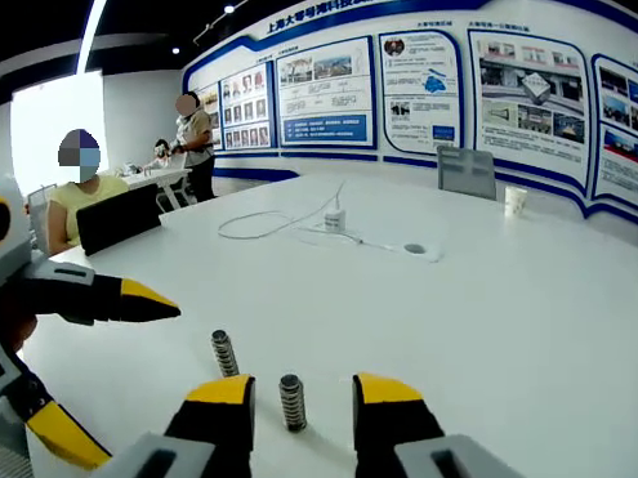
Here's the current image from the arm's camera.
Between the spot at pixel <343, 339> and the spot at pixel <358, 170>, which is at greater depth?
The spot at pixel <358, 170>.

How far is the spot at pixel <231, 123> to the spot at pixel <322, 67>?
168 centimeters.

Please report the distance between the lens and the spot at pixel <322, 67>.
225 centimeters.

